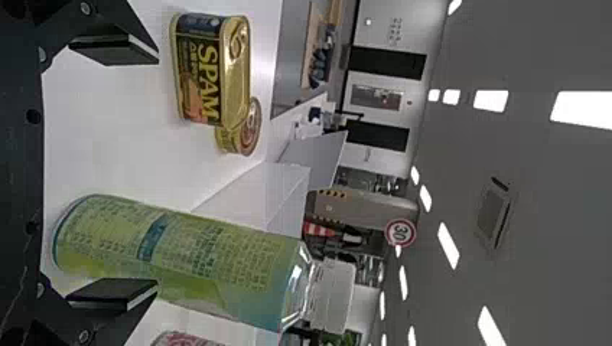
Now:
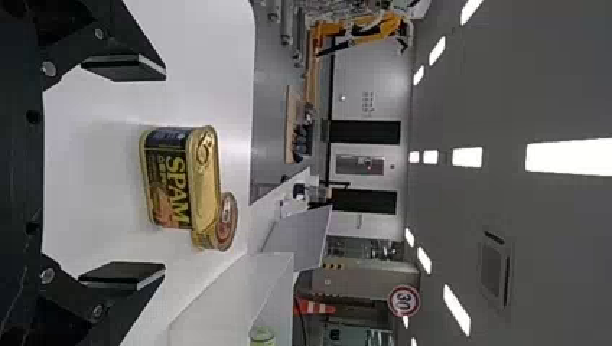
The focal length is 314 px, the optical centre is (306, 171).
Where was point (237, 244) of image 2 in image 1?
[258, 152]
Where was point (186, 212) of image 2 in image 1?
[217, 107]
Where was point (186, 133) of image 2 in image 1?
[221, 19]
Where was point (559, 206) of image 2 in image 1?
[574, 160]
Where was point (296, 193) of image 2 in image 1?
[312, 117]
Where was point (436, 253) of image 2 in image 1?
[438, 193]
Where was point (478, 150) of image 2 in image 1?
[504, 93]
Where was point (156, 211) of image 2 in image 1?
[186, 104]
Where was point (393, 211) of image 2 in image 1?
[403, 148]
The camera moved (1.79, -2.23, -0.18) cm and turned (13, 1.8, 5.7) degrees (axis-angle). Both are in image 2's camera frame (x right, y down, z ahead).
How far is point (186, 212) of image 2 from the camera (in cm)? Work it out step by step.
In image 1: (217, 107)
Lens distortion: small
Corrected for the turn = (217, 107) rotated by (-13, -1.8, -5.7) degrees = (205, 188)
Parallax in y = 188 - 212 = -24 px
Pixels from centre = 188 - 171 = 17 px
Depth = (focal length · move down - pixels from centre · move ahead) / parallax = (314 · (-2.23) - 17 · (-0.18)) / (-24) = (-700.22 - (-3.06)) / (-24) = -697.16 / (-24) = 29.0 cm
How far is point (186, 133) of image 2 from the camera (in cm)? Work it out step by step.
In image 1: (221, 19)
Lens distortion: small
Corrected for the turn = (221, 19) rotated by (-13, -1.8, -5.7) degrees = (207, 107)
Parallax in y = 107 - 133 = -26 px
Pixels from centre = 107 - 171 = -64 px
Depth = (focal length · move down - pixels from centre · move ahead) / parallax = (314 · (-2.23) - (-64) · (-0.18)) / (-26) = (-700.22 - 11.52) / (-26) = -711.74 / (-26) = 27.4 cm
